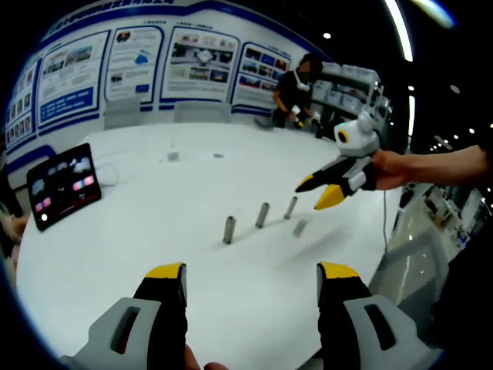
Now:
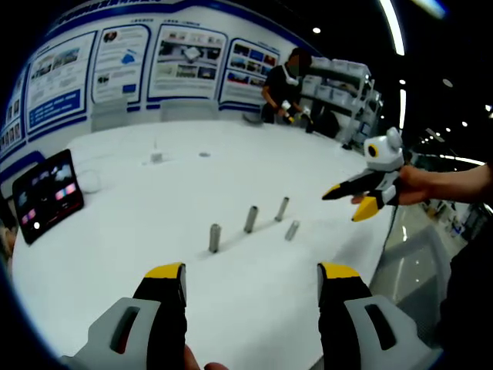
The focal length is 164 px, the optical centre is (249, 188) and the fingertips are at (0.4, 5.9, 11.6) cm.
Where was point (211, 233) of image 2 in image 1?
[226, 224]
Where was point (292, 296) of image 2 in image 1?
[297, 294]
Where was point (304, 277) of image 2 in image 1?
[311, 274]
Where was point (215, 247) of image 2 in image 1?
[229, 238]
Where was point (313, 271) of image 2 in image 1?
[315, 270]
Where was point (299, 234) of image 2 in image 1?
[306, 231]
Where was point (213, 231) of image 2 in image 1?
[228, 223]
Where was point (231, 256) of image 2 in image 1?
[242, 249]
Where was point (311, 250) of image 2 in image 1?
[318, 248]
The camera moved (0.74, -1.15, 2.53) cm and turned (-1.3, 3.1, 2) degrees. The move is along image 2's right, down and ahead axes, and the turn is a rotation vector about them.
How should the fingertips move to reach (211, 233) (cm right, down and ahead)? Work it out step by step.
In image 1: (226, 224)
Lens distortion: small
Without the rotation = (226, 224) rotated by (1.3, -3.1, -2) degrees = (218, 221)
Parallax in y = 221 − 233 = -12 px
Pixels from centre = 221 − 188 = 33 px
Depth = (focal length × move down − pixels from centre × move ahead) / parallax = (164 × (-1.15) − 33 × 2.53) / (-12) = (-188.6 − 83.49) / (-12) = -272.09 / (-12) = 22.7 cm
Right of the camera ≈ -5.5 cm
Down from the camera ≈ 6.4 cm
From the fingertips = (right, down, depth) − fingertips = (-5.5, 6.4, 22.7) − (0.4, 5.9, 11.6) = (-5.9, 0.5, 11.1) cm
Is that point where the fingertips would close? no
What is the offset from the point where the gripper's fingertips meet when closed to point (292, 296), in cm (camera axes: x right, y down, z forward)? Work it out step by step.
In image 1: (297, 294)
Lens distortion: too large to triangulate
Depth by eye ≈ 20.0 cm
Right of the camera ≈ 6.4 cm
Down from the camera ≈ 16.0 cm
From the fingertips = (right, down, depth) − fingertips = (6.4, 16.0, 20.0) − (0.4, 5.9, 11.6) = (6.0, 10.1, 8.4) cm
Is that point where the fingertips would close? no
